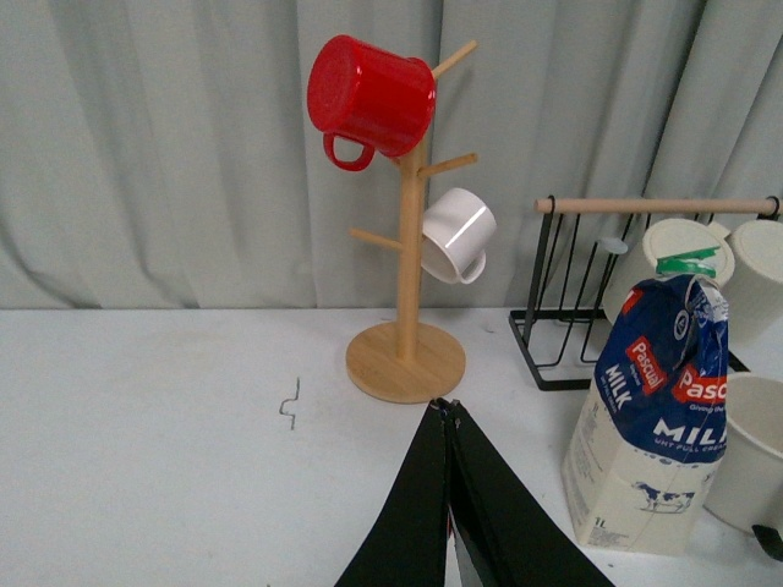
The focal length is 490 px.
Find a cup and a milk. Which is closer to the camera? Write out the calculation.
Cup: pixel (753, 453), depth ≈ 32.8 cm
Milk: pixel (649, 421), depth ≈ 27.4 cm
Comparison: 27.4 < 32.8
Answer: milk
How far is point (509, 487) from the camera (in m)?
0.073
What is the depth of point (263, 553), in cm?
34.2
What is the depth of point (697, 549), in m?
0.352
